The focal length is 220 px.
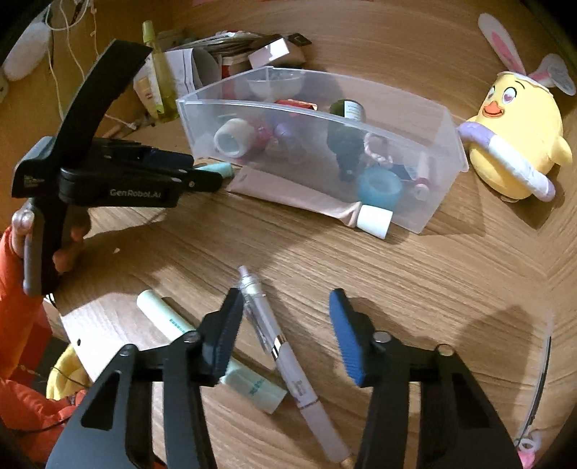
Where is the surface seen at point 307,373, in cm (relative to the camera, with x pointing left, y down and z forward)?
(-1.3, 7.3, 10.5)

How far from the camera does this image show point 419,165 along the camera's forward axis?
0.377 ft

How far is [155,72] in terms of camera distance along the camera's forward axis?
0.255 meters

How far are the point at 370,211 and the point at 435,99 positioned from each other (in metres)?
0.294

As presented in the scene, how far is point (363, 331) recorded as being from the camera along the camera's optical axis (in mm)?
79

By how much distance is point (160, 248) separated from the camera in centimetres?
16.1

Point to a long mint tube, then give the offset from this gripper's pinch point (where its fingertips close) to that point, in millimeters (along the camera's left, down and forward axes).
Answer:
(173, 321), offset (64, 10, -20)

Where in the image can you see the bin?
(325, 112)

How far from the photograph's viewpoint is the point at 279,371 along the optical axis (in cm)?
10.6

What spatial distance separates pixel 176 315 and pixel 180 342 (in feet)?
0.174

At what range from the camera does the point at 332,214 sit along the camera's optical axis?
15.5 centimetres

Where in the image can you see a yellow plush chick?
[512,137]

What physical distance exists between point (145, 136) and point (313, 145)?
33.6cm

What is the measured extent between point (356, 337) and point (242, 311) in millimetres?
56

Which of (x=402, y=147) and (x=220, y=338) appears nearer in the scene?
(x=220, y=338)

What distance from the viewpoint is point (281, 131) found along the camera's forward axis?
155mm

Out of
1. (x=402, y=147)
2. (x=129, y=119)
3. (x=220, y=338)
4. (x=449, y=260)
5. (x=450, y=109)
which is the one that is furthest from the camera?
(x=129, y=119)

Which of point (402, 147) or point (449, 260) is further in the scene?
point (449, 260)

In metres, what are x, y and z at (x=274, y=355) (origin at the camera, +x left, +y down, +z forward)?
(0.005, 0.059, 0.103)

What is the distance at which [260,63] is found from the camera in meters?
0.278

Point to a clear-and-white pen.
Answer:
[281, 346]
